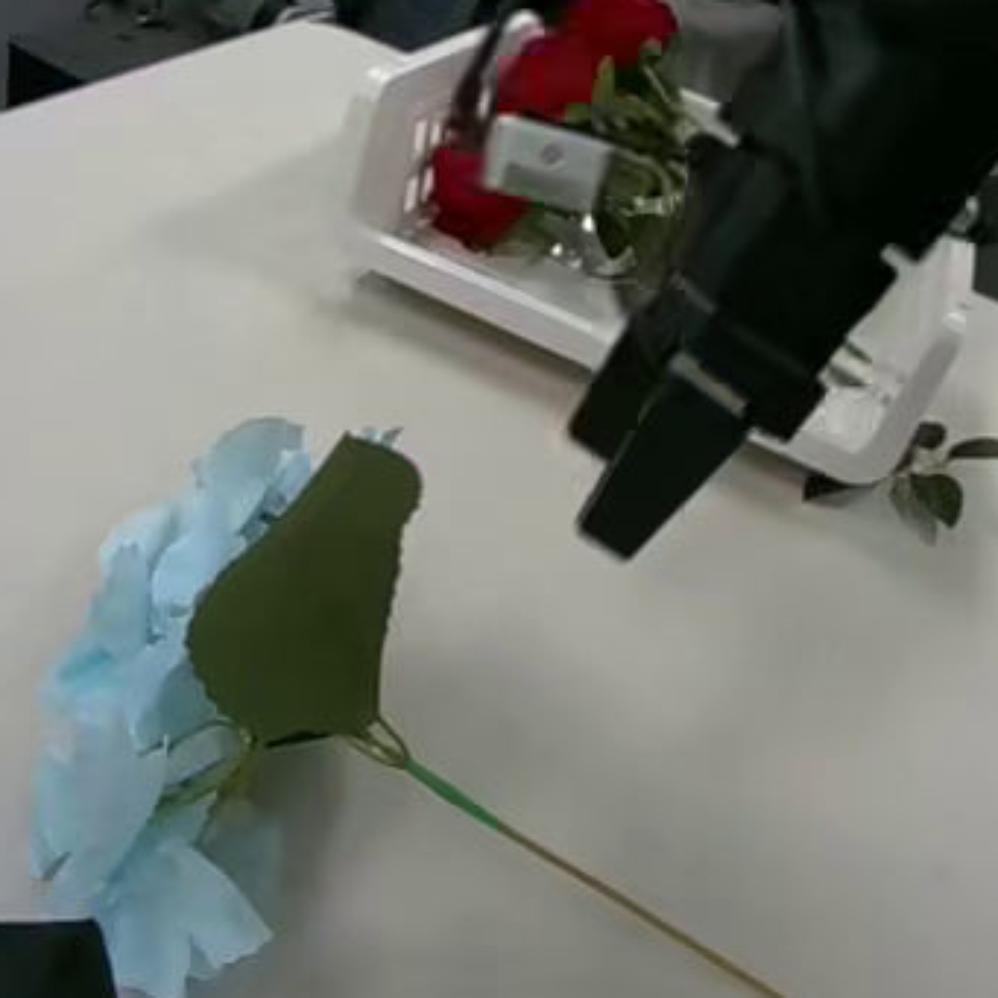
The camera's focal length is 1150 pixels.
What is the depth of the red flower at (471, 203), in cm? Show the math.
Physical span ≈ 6.5 cm
Endpoints: (430, 162), (503, 235)
Span in the image = √((503 − 430)² + (235 − 162)²) = 103 px
Distance from the camera = focal length × physical span ÷ span in the image = 1150 × 6.5 ÷ 103 = 72.6 cm
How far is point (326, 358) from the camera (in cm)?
61.7
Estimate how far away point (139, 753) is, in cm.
29.1
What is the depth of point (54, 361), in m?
0.544
